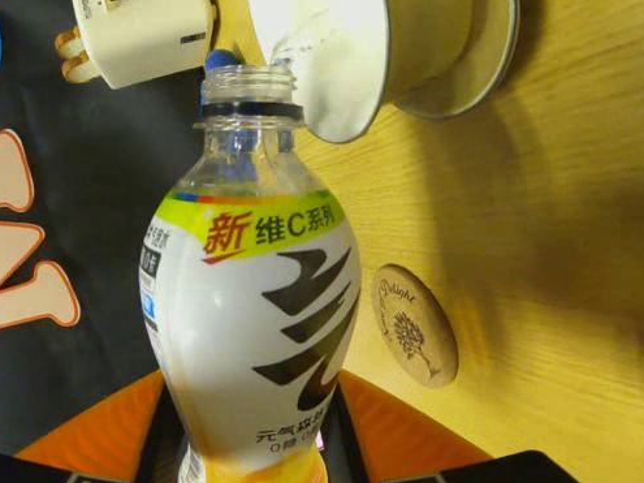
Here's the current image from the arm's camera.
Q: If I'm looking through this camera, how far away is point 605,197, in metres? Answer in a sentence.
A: That's 0.11 m.
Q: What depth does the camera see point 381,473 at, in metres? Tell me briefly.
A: Depth: 0.08 m.
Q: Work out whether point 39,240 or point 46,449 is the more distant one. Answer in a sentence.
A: Point 39,240, it's more distant.
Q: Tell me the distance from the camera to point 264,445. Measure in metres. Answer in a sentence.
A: I'd say 0.10 m.
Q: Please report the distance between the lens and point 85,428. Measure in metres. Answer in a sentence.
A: The camera is 0.09 m from point 85,428.
